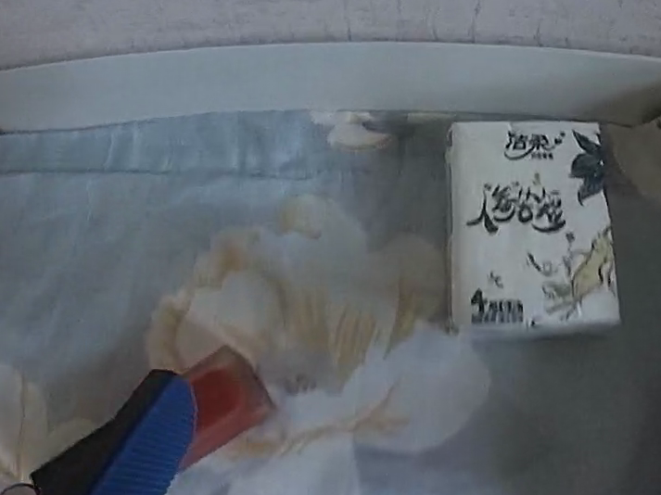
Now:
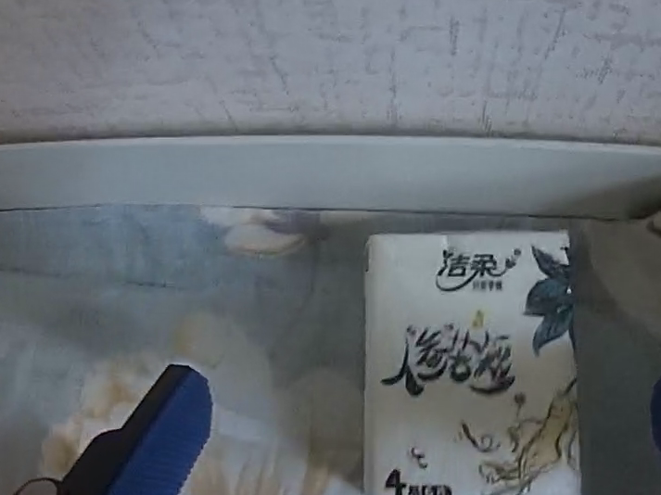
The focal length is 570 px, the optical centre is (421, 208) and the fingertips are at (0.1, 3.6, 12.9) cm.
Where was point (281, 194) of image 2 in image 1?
[380, 98]
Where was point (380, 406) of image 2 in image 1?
[465, 242]
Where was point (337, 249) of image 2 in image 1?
[419, 145]
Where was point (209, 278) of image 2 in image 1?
[312, 169]
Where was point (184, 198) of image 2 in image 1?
[295, 104]
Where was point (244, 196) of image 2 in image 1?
[348, 101]
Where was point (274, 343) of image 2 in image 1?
[368, 217]
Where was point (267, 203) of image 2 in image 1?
[366, 106]
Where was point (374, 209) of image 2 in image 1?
[452, 110]
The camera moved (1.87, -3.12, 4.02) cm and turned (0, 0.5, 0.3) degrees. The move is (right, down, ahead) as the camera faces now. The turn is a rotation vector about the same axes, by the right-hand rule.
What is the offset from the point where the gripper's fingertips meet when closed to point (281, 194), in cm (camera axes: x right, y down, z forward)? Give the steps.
Same point in image 1: (380, 98)
Lens distortion: small
Without the rotation = (380, 98) rotated by (0, -0.5, -0.3) degrees = (374, 98)
Disparity in y = 98 − 194 = -96 px
Pixels from centre = 98 − 208 = -110 px
Depth = (focal length × move down − pixels from centre × move ahead) ÷ disparity = (570 × (-3.12) − (-110) × 4.02) ÷ (-96) = (-1778.4 − (-442.2)) ÷ (-96) = -1336.2 ÷ (-96) = 13.9 cm
Right of the camera = (x − centre x) × depth ÷ focal length = (281 − 421) × 13.9 ÷ 570 = -3.4 cm
Down from the camera = (y − centre y) × depth ÷ focal length = (194 − 208) × 13.9 ÷ 570 = -0.3 cm
From the fingertips = (right, down, depth) − fingertips = (-3.4, -0.3, 13.9) − (0.1, 3.6, 12.9) = (-3.5, -3.9, 1.0) cm
Would the fingertips close on that exact spot? no
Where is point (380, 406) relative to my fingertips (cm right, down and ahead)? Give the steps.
Same point in image 1: (465, 242)
Lens distortion: small
Without the rotation = (465, 242) rotated by (0, -0.5, -0.3) degrees = (460, 242)
Disparity in y = 242 − 406 = -164 px
Pixels from centre = 242 − 208 = 34 px
Depth = (focal length × move down − pixels from centre × move ahead) ÷ disparity = (570 × (-3.12) − 34 × 4.02) ÷ (-164) = (-1778.4 − 136.68) ÷ (-164) = -1915.08 ÷ (-164) = 11.7 cm
Right of the camera = (x − centre x) × depth ÷ focal length = (380 − 421) × 11.7 ÷ 570 = -0.8 cm
Down from the camera = (y − centre y) × depth ÷ focal length = (406 − 208) × 11.7 ÷ 570 = 4.1 cm
From the fingertips = (right, down, depth) − fingertips = (-0.8, 4.1, 11.7) − (0.1, 3.6, 12.9) = (-0.9, 0.5, -1.2) cm
Would the fingertips close on that exact spot? yes
